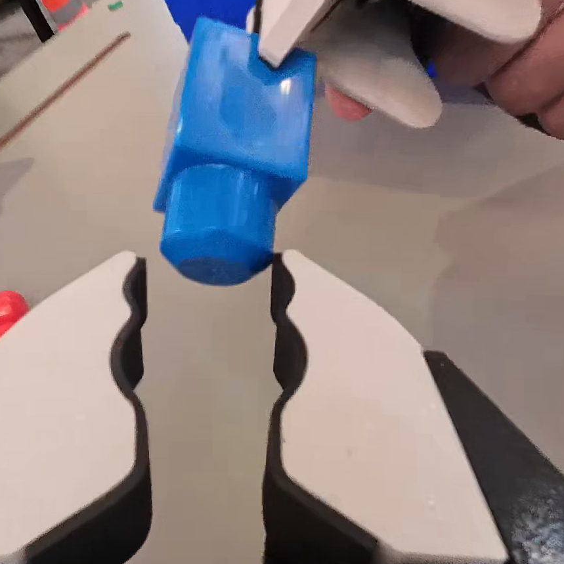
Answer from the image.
Estimate the distance that separates pixel column 145, row 117 and pixel column 395, row 50. In m, please.
Answer: 0.352
Along the camera's depth axis, how much farther is pixel column 145, row 117 than pixel column 252, row 108, in m?
Answer: 0.353
Need to know how much deeper pixel column 259, row 530 is than pixel column 433, row 539. In m, please.
Answer: 0.140
Estimate the distance between the camera and pixel column 255, row 142. In m, please.
Answer: 0.120
